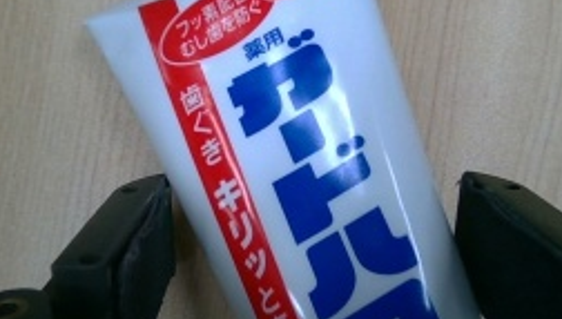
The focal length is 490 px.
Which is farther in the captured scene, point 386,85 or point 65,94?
point 65,94

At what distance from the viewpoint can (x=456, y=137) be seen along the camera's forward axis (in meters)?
0.116

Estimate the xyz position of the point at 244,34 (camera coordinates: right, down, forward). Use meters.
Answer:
(-0.007, -0.022, 0.087)

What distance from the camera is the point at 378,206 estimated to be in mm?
87

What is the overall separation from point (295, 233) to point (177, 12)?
4.5cm

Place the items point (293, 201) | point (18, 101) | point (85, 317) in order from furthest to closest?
1. point (18, 101)
2. point (293, 201)
3. point (85, 317)

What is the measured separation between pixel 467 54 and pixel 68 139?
9.5cm

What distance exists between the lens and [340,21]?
0.088m

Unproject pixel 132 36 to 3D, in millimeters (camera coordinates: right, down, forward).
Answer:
(-27, -23, 90)

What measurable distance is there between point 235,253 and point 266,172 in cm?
1.6

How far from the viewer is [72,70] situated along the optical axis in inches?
4.35

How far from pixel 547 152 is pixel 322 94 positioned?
2.54 inches

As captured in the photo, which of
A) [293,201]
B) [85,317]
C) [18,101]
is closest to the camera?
[85,317]

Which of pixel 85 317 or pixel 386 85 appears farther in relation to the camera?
pixel 386 85

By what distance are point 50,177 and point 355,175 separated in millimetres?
69

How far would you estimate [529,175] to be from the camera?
0.116 m

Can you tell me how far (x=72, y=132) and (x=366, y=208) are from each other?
0.225 ft

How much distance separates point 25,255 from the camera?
0.107 metres

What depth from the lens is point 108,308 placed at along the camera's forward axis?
0.202ft

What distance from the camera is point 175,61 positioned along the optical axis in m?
0.088

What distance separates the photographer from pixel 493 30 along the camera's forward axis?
0.118 metres

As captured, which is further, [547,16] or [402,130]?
[547,16]

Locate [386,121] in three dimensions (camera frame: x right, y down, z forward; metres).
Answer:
(0.019, -0.007, 0.089)
